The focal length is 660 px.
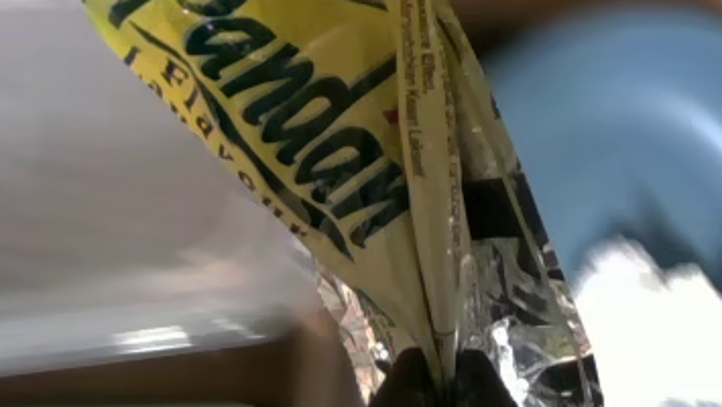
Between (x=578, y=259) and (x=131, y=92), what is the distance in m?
0.194

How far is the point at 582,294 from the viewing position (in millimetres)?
262

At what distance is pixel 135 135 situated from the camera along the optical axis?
267mm

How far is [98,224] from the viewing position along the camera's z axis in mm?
265

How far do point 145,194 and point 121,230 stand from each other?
0.64 inches

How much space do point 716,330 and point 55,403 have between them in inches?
10.05

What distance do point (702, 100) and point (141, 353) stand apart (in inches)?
9.75

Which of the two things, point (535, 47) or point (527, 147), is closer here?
point (535, 47)

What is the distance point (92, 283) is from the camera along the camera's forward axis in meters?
0.264

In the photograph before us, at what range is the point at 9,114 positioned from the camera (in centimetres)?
26.3

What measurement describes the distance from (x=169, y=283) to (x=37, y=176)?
0.064m

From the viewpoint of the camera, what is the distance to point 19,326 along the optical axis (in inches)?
10.29

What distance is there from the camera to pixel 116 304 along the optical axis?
0.868ft

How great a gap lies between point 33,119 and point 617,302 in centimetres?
23.9

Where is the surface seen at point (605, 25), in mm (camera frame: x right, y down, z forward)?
(90, -66, 232)

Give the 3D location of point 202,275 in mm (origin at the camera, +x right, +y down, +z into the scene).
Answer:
(-60, 27, 267)

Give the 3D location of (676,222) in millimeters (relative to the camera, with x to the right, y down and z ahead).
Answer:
(139, 9, 279)

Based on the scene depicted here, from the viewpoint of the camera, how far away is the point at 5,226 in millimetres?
262

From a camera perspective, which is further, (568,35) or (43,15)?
(43,15)

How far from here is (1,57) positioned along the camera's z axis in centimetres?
26.4
